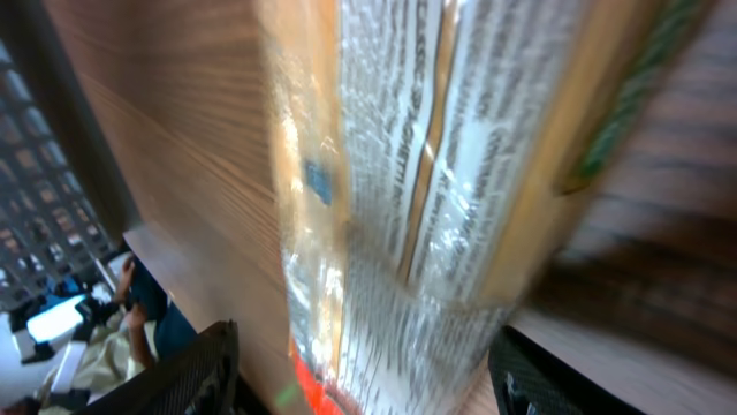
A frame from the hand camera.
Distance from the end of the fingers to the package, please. About 0.062 metres.
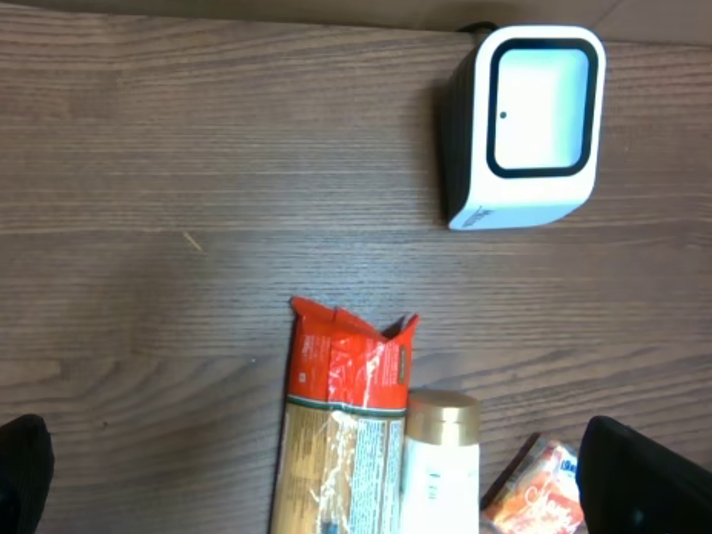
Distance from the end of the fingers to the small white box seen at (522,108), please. About 0.293 metres.
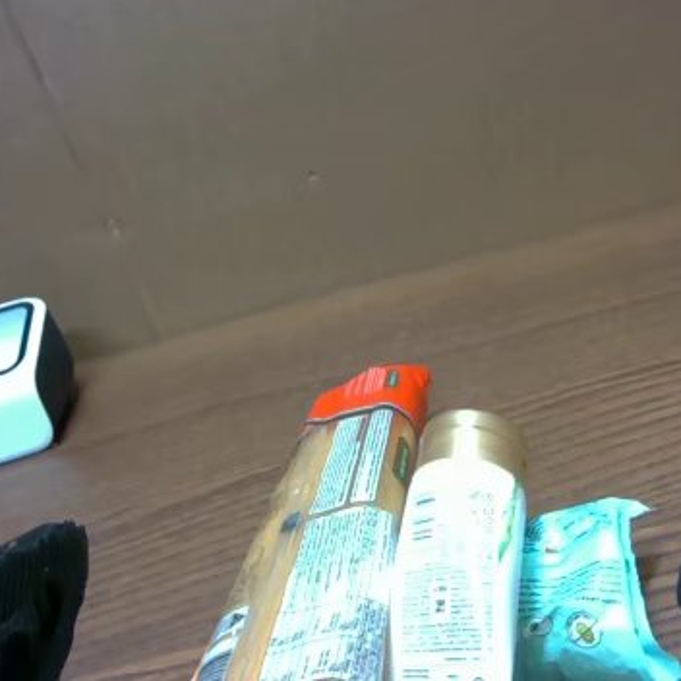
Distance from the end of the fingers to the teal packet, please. About 0.174 metres.
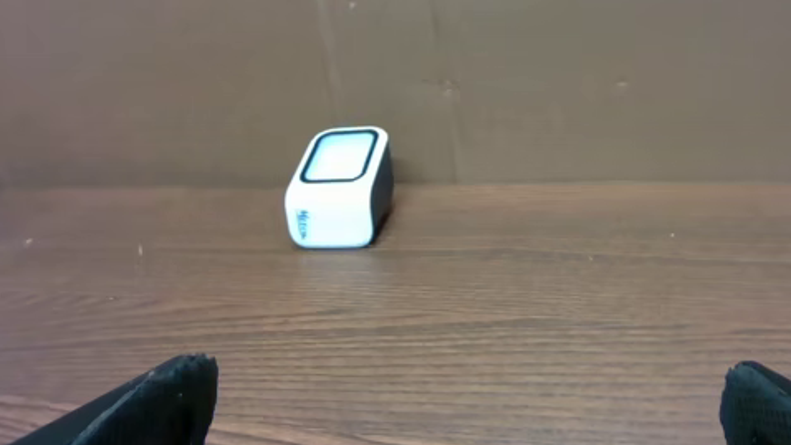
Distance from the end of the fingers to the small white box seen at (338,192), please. About 0.449 metres.
